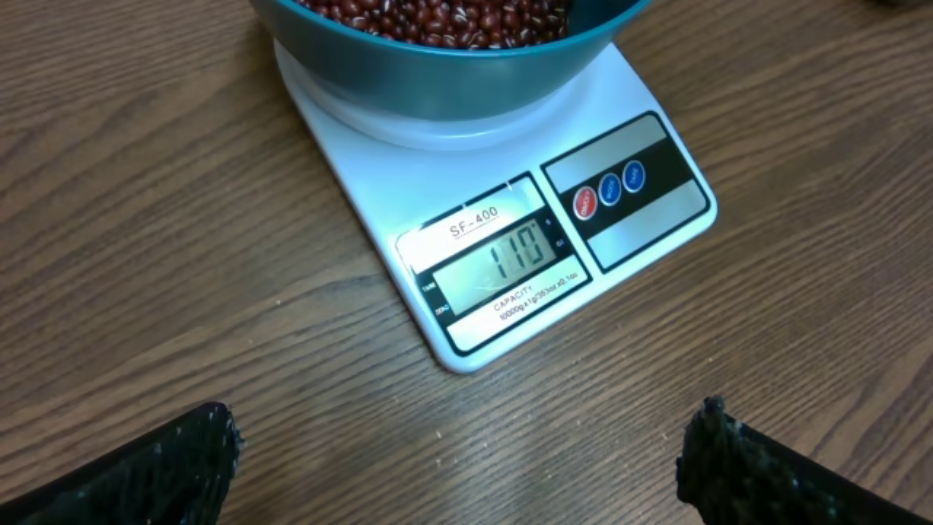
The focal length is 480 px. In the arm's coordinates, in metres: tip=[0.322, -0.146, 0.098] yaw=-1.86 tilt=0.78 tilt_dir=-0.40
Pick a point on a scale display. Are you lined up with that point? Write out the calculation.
Scale display: pixel (502, 261)
Going straight down, the gripper lands at: (437, 425)
Gap right in the image ≈ 0.024 m
Gap up in the image ≈ 0.066 m
Image right, in the arm's axes = (cos(yaw), sin(yaw)) = (cos(-1.86), sin(-1.86)) = (-0.285, -0.958)
Image up, in the arm's axes = (-sin(yaw), cos(yaw)) = (0.958, -0.285)
Move = gap right × image right + gap up × image up = 0.024 × (-0.285, -0.958) + 0.066 × (0.958, -0.285) = (0.056, -0.042) m
Goal = tip + move = (0.322, -0.146) + (0.056, -0.042) = (0.378, -0.188) m
Length of the move = √(0.056² + (-0.042)²) = 0.070 m
Lined up (within 0.02 m)? 0.070 ≥ 0.02, so no
